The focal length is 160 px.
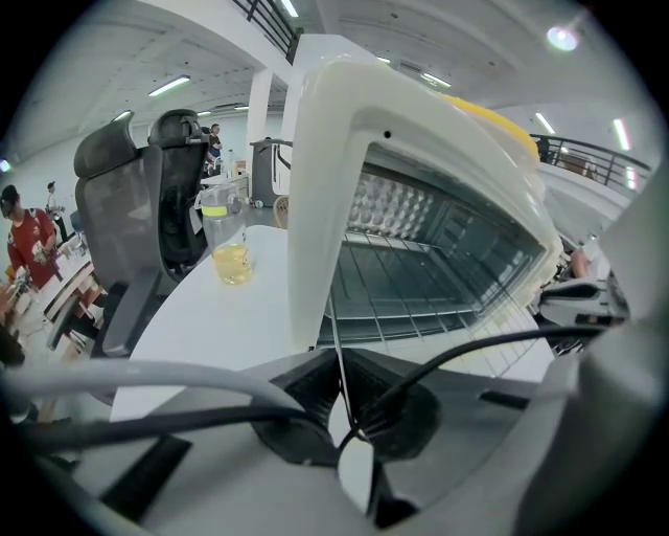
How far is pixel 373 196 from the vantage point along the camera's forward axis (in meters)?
0.303

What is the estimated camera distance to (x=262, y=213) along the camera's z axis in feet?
7.459

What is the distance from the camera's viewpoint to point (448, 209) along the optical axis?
31.7cm

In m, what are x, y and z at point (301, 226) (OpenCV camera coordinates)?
(-0.015, -0.018, 0.067)

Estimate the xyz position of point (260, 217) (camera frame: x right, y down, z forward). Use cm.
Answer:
(-113.0, -76.2, 215.6)

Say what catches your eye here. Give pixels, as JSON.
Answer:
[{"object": "rack", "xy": [418, 305]}]

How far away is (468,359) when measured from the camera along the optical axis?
0.233 metres

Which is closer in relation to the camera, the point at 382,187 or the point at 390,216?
the point at 382,187

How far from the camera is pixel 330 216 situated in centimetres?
6.7

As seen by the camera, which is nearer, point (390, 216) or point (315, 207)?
point (315, 207)

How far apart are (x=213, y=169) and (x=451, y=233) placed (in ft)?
10.271

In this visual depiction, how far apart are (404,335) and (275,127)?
4.542 meters

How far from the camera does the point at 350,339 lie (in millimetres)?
210

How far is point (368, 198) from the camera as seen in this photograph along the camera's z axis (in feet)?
1.001

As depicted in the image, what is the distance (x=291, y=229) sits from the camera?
69mm

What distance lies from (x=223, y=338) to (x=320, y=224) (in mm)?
229

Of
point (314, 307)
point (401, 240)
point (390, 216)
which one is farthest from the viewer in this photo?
point (401, 240)

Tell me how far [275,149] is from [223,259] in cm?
252.1
